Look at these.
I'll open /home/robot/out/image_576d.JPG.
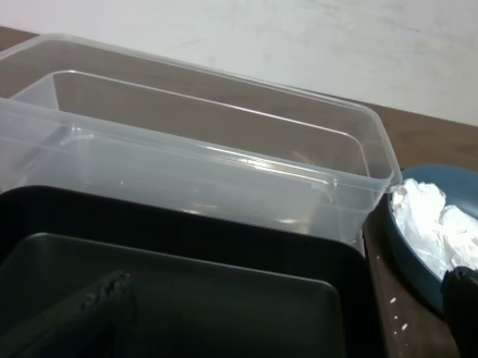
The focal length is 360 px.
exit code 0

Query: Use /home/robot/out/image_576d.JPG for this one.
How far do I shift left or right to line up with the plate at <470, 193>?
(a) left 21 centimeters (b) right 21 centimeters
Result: (b)
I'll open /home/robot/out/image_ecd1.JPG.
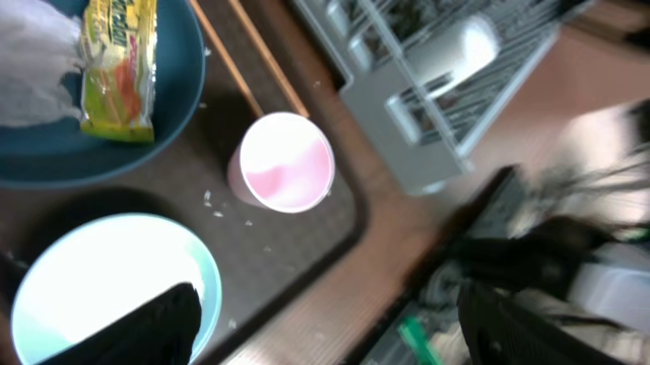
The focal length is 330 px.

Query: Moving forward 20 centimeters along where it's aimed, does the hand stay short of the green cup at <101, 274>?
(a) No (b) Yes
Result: (a)
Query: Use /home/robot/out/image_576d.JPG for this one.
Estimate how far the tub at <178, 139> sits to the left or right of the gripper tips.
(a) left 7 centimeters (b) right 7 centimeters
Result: (a)
